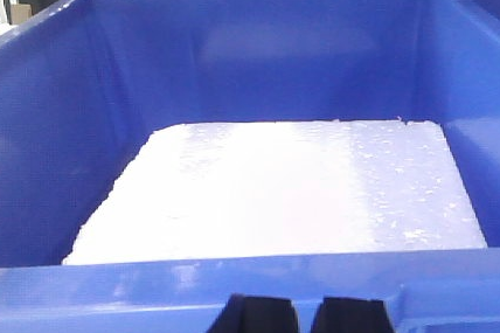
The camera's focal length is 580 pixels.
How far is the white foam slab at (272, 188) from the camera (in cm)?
39.5
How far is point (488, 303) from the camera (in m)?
0.160
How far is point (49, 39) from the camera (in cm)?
46.4
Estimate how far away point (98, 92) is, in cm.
55.5
